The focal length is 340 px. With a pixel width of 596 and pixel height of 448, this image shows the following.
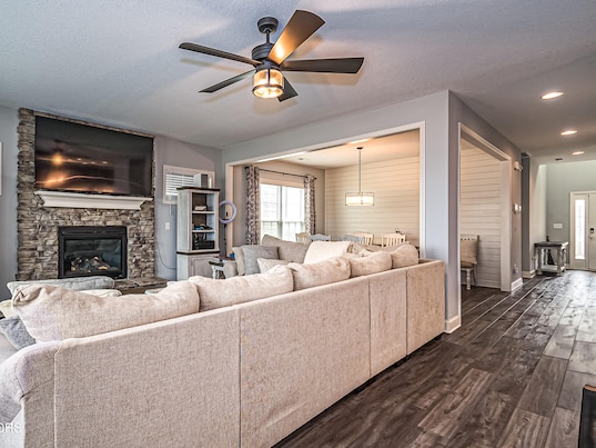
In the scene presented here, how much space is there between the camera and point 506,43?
2.97m

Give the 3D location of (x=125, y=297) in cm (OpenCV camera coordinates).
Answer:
(-73, 31, 141)

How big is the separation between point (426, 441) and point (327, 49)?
9.83 feet

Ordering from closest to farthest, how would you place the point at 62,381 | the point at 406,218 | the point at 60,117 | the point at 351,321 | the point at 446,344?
the point at 62,381 < the point at 351,321 < the point at 446,344 < the point at 60,117 < the point at 406,218

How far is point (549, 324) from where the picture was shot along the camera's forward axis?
4362mm

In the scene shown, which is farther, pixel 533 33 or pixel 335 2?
pixel 533 33

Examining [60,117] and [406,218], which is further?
[406,218]

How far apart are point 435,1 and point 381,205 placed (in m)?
6.31

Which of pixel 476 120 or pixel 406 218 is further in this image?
pixel 406 218

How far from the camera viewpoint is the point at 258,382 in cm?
173

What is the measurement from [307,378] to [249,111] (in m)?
3.75

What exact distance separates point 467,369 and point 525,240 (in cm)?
600

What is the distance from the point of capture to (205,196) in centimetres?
658

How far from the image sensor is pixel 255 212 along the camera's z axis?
7.28 metres

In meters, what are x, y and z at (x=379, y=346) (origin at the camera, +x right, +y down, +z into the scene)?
(0.62, 0.94, 2.66)

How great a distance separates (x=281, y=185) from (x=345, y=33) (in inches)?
224

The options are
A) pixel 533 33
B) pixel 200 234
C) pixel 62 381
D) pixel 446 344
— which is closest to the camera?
pixel 62 381

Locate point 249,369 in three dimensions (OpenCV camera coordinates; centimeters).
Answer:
(-25, 73, 169)

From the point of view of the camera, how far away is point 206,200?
21.6 feet

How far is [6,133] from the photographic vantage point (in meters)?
4.44

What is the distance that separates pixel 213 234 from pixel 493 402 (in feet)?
16.7

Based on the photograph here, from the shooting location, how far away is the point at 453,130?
13.4 ft

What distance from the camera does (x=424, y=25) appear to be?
8.76 ft
